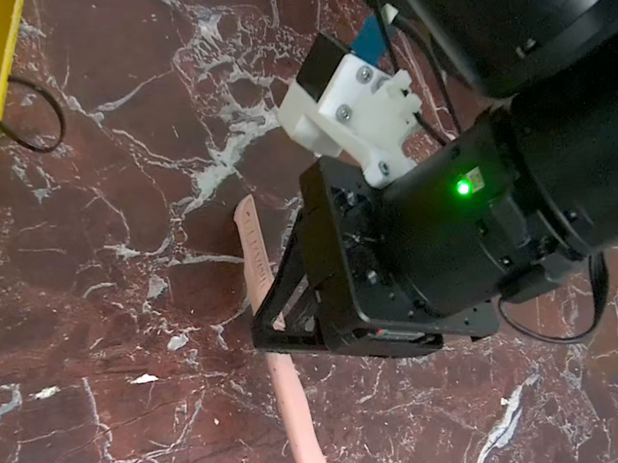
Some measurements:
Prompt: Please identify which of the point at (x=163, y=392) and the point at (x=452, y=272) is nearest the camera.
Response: point at (x=452, y=272)

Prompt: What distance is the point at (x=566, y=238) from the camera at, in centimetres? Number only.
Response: 17.4

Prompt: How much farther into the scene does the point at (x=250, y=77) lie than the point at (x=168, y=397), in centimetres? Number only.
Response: 10.9

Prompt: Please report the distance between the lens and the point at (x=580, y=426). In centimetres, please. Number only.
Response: 48.0

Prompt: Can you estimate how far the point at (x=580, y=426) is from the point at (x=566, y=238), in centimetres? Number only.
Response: 38.3

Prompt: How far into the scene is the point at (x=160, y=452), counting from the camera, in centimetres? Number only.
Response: 25.1

